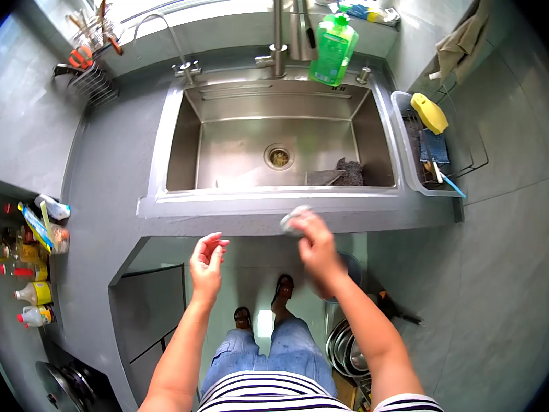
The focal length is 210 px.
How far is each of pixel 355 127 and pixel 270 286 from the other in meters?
1.06

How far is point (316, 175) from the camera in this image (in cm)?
72.9

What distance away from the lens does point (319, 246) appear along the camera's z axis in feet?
1.32

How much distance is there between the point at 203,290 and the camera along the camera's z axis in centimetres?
35.9

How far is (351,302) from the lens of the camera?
359mm

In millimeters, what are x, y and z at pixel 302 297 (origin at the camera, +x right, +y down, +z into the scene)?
(177, 562, 1210)

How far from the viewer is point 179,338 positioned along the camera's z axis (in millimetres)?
307

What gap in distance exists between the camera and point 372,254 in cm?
116.6

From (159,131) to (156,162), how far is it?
10.5 cm

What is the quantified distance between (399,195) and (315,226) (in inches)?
11.73

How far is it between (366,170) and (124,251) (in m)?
0.86

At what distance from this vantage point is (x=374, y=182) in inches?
28.90

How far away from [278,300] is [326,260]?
882 millimetres

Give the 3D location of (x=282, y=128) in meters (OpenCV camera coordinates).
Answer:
(0.054, -0.487, 1.266)

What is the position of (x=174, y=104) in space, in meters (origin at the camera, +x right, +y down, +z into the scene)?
(-0.313, -0.329, 0.565)

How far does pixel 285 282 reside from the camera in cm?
117.8

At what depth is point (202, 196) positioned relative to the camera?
1.670 feet

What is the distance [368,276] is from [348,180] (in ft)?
2.62
